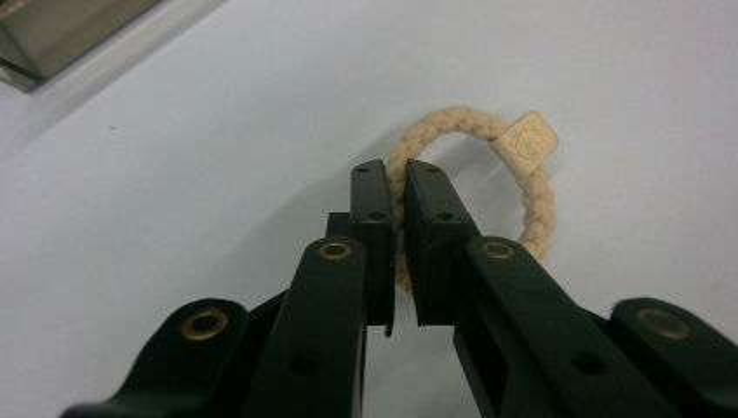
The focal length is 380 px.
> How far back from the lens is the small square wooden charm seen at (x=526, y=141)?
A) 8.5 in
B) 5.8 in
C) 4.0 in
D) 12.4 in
C
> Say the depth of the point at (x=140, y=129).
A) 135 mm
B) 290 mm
A
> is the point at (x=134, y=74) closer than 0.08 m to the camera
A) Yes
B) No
B
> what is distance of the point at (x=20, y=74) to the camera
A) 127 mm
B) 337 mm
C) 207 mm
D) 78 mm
A
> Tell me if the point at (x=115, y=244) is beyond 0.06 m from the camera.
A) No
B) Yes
B
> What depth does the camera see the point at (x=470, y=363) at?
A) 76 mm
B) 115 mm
A
